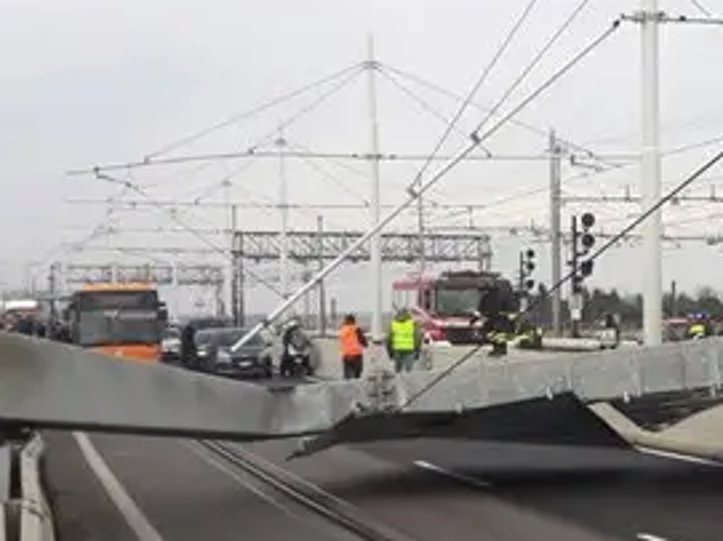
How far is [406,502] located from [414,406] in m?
1.16

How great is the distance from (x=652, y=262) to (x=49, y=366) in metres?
12.7

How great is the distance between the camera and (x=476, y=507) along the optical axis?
15724 mm

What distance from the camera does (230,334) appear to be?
56.1m

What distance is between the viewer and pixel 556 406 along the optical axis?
17.3 metres

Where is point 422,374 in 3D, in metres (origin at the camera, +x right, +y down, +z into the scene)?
(0.64, 1.09, 17.12)

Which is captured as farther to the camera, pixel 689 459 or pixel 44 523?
pixel 689 459

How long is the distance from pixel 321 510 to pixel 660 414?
438 cm

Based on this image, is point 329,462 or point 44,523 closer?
point 44,523

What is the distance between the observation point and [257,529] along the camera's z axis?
1451 centimetres

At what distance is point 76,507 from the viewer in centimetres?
1659

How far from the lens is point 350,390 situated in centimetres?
1710

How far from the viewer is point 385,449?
2297cm

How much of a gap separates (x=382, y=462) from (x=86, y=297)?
24690 mm

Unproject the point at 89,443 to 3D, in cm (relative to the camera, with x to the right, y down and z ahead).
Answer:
(-421, 271, 2588)

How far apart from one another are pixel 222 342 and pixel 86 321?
36.9ft

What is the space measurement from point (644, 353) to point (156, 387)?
15.8 ft

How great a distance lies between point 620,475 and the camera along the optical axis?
18.4 meters

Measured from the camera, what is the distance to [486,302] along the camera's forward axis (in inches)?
1569

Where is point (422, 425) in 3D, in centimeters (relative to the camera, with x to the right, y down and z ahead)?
(66, 166, 1759)
